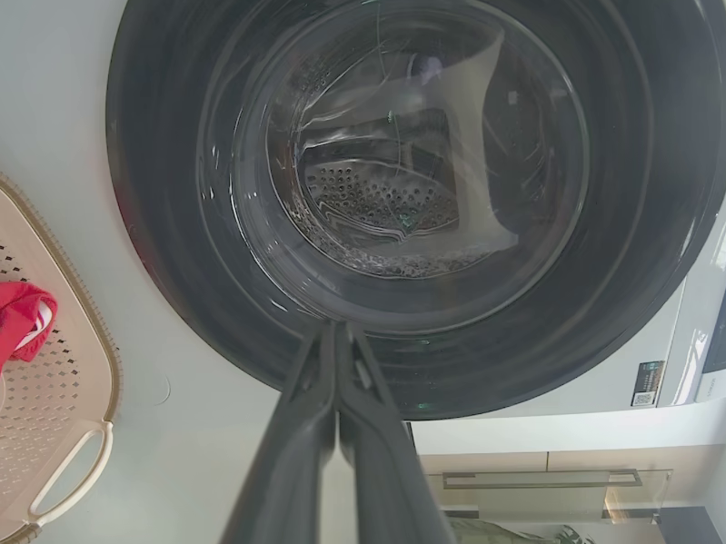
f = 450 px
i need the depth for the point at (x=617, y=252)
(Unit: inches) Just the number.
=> 12.9
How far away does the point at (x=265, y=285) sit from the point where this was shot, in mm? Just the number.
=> 408
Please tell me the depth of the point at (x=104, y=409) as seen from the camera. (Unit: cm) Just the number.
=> 40.5
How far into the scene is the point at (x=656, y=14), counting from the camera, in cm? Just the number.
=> 25.9
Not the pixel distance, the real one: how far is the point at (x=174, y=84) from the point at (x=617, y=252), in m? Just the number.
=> 0.334
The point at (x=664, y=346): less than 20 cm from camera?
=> no
